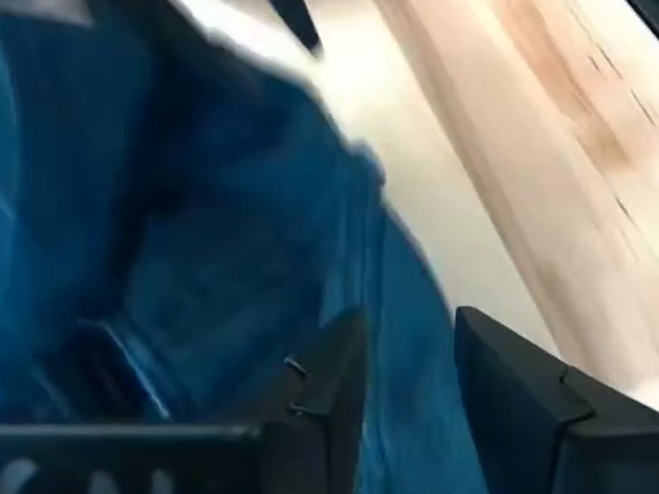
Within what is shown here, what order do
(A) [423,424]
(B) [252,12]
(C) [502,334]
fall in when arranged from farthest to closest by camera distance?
(B) [252,12], (A) [423,424], (C) [502,334]

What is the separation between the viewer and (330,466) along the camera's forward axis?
0.06 metres

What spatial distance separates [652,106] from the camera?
0.17 m

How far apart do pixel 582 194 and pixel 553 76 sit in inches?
2.13

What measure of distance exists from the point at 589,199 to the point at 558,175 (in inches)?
0.58

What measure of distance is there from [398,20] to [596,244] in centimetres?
13.4

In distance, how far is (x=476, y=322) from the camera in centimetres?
9.1

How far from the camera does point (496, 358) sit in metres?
0.08

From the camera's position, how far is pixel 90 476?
0.04 m

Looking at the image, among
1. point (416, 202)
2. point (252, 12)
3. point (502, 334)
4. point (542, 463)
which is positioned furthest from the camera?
point (252, 12)

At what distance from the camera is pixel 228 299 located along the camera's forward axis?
172mm

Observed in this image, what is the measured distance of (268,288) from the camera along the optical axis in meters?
0.17

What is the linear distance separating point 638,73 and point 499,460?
0.17 meters

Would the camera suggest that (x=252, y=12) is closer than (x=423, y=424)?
No

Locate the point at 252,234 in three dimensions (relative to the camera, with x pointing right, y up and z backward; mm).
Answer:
(-28, 5, -175)

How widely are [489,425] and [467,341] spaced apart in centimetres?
1.7

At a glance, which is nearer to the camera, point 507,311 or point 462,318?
point 462,318

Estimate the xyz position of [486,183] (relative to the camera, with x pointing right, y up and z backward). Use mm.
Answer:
(60, 24, -173)

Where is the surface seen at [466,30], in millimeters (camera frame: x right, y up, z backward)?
(61, 96, -200)

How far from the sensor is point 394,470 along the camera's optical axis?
14.3cm

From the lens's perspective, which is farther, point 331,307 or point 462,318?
point 331,307

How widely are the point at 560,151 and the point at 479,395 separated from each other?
0.401 feet

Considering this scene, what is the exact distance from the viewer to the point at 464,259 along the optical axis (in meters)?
0.17
